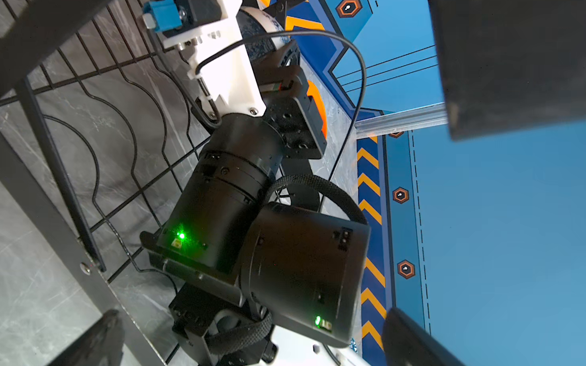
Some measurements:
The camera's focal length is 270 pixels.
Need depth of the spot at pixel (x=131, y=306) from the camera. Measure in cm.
21.7cm

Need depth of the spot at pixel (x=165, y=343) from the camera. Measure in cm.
24.4cm

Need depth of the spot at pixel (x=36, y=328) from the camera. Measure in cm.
16.1cm

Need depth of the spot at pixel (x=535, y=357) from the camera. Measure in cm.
66.9cm

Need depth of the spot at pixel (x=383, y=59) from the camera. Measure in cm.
65.0cm

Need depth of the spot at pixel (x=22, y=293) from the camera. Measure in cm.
15.4cm

